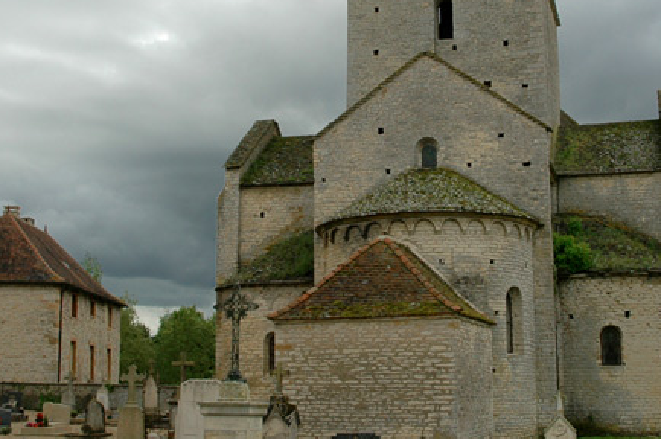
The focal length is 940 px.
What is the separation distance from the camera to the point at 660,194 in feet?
94.7

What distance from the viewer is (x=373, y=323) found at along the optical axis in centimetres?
1986

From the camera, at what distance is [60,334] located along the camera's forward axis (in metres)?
37.2

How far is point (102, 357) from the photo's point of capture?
1768 inches

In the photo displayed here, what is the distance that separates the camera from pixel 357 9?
32.3 metres

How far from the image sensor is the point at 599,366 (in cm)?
2682

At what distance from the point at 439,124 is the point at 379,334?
8862 mm

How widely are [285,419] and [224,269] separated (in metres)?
13.1

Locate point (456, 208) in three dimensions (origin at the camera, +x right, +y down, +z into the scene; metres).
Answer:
(3.14, -0.29, 23.33)

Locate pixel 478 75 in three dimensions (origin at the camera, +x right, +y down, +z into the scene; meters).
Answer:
(4.97, -4.81, 30.84)

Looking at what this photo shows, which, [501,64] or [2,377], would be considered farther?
[2,377]

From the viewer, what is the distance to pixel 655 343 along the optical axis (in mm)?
26409

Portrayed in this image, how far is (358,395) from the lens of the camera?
19.7 m

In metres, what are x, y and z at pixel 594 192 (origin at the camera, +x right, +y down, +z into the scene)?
(8.42, -0.85, 29.53)

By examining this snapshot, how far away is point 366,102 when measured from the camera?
27.5m

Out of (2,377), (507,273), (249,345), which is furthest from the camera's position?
(2,377)

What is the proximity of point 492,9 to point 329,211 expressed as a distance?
9493 mm

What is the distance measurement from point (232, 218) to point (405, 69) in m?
8.33

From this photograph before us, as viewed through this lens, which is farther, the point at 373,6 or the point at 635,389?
the point at 373,6

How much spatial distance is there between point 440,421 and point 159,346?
185 ft

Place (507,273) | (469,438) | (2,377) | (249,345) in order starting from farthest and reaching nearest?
(2,377)
(249,345)
(507,273)
(469,438)

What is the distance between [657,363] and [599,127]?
9073mm

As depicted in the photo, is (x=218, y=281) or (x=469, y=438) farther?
(x=218, y=281)
